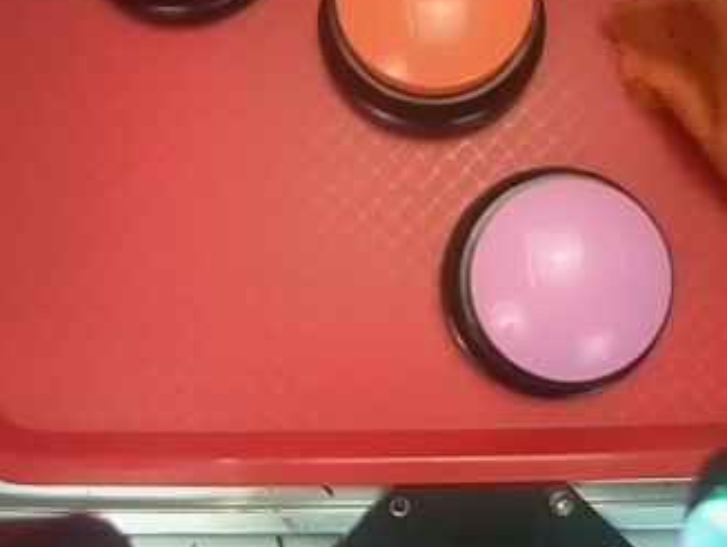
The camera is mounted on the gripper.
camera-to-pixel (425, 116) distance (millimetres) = 282
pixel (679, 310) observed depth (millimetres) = 283
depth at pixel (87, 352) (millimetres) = 300
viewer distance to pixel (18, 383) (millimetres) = 301
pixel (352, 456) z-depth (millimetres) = 277
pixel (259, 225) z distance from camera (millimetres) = 299
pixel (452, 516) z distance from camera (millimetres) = 274
